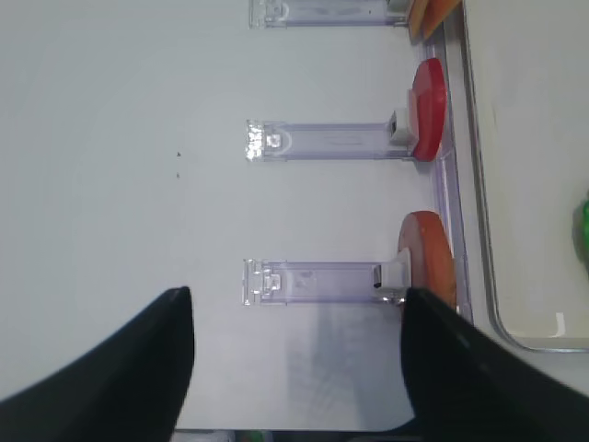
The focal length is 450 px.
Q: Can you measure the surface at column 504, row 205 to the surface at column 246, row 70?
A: 26.3cm
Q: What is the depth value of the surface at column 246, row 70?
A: 42.7cm
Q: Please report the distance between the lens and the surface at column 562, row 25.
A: 43.3cm
